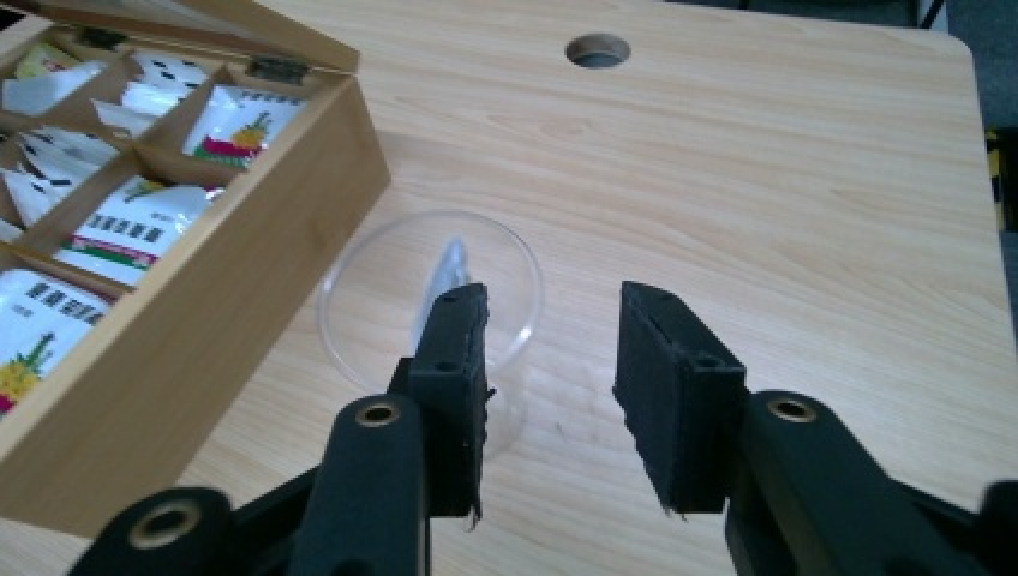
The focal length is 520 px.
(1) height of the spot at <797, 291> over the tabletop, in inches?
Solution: 0.0
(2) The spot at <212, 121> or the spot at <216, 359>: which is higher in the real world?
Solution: spot at <212, 121>
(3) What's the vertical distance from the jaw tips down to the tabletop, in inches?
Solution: 5.1
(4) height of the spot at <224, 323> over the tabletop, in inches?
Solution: 1.5
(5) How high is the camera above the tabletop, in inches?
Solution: 8.9
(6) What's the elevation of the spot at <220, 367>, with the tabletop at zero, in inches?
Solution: 0.9
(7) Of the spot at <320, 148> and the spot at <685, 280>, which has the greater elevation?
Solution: spot at <320, 148>
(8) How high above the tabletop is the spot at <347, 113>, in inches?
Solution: 2.4
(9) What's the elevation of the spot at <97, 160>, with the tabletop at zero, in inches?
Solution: 2.9
